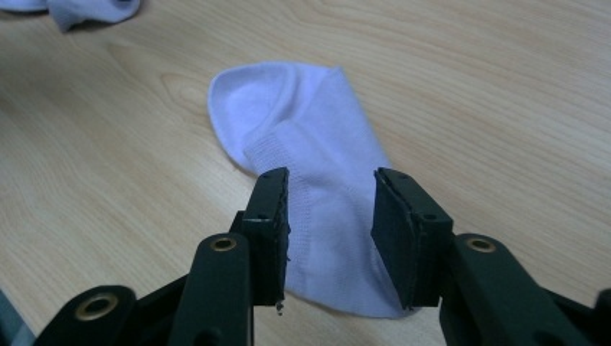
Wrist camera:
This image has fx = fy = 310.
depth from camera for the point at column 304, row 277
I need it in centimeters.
12.8 cm
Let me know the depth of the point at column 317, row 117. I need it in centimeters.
16.0 cm
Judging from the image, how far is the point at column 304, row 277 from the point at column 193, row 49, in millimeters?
169 mm
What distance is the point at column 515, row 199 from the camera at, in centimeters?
14.7 cm
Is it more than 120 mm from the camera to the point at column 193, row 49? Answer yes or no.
yes
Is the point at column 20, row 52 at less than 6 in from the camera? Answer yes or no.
no
